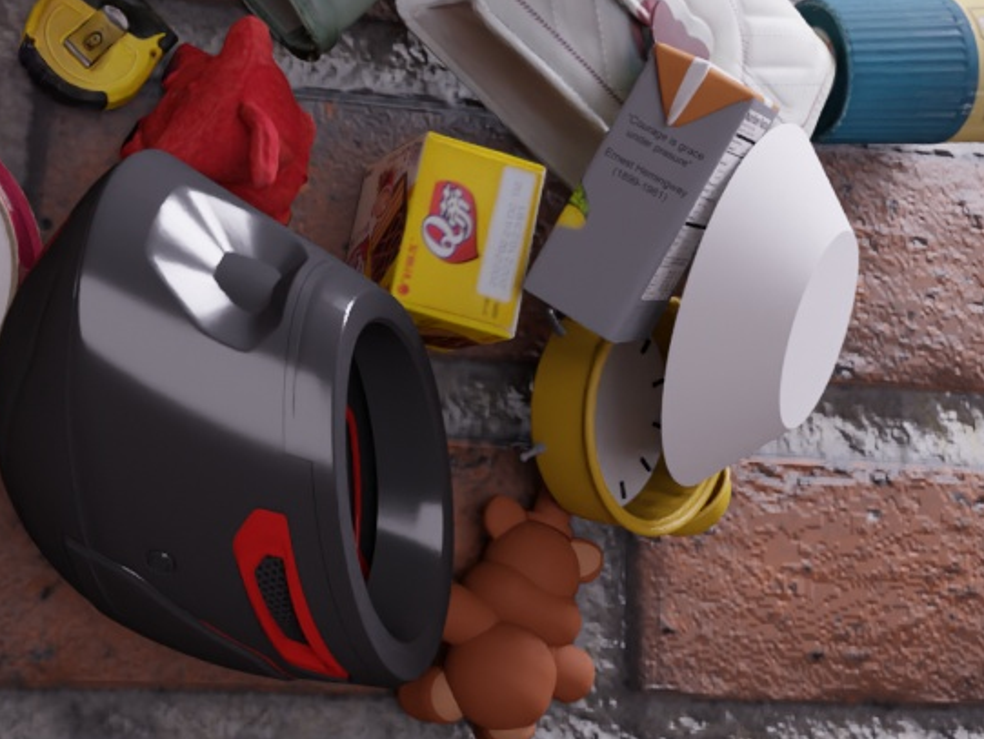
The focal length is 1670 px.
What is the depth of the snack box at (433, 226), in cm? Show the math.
Edge pixels: (472, 143), (432, 345)
Physical span ≈ 9.8 cm
Apparent span = sqrt((472 - 432)^2 + (345 - 143)^2) = 206 px
Distance = focal length * physical span / apparent span = 1670 * 9.8 / 206 = 79.4 cm
